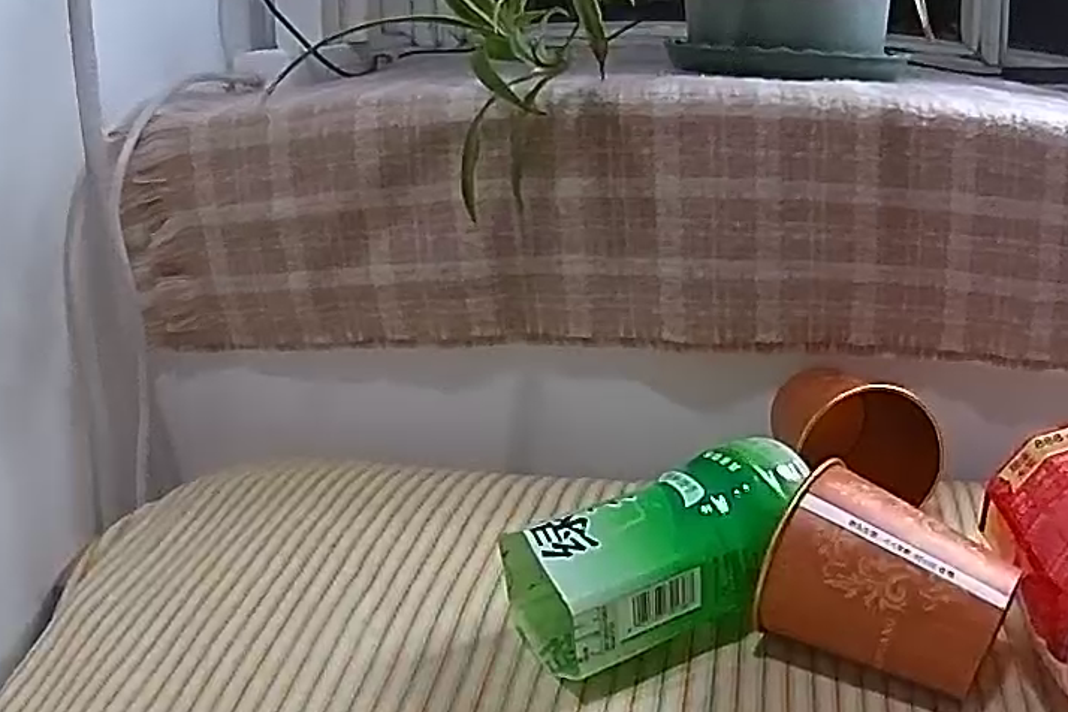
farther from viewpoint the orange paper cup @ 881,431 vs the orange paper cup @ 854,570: the orange paper cup @ 881,431
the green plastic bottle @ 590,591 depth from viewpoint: 301 mm
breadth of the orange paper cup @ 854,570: 57 mm
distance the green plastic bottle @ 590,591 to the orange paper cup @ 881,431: 174 mm
